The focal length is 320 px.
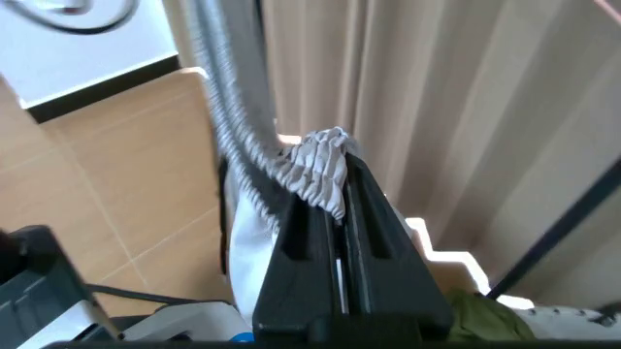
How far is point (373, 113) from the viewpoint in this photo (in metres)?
0.935

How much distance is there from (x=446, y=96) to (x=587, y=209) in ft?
1.376

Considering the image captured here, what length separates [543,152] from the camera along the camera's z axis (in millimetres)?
661

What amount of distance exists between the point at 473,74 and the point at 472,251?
0.586 m

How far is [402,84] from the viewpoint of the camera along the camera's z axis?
818 millimetres

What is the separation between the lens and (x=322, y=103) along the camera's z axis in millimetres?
1054

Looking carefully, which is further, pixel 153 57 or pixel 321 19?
pixel 153 57

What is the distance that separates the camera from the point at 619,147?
566 millimetres

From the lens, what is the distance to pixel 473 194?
0.865 meters

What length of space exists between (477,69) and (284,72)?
0.653 meters

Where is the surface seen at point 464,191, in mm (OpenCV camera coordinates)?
(440, 47, 883)

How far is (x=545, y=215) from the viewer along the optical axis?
0.742 m

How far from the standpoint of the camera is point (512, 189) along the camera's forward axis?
76.3cm

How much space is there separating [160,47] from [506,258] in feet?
6.496

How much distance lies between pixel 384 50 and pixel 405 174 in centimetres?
39.9

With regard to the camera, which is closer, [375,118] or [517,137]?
[517,137]

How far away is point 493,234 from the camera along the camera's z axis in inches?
35.15

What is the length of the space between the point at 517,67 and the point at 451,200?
43.5cm

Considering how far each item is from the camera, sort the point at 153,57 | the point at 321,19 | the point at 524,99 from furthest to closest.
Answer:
1. the point at 153,57
2. the point at 321,19
3. the point at 524,99

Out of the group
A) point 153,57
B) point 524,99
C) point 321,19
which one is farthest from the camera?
point 153,57

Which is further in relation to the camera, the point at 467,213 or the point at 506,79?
the point at 467,213

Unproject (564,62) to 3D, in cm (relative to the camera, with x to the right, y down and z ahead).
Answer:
(45.7, -20.1, 55.3)

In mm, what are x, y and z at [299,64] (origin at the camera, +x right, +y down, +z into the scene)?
(-31, -378, 1074)
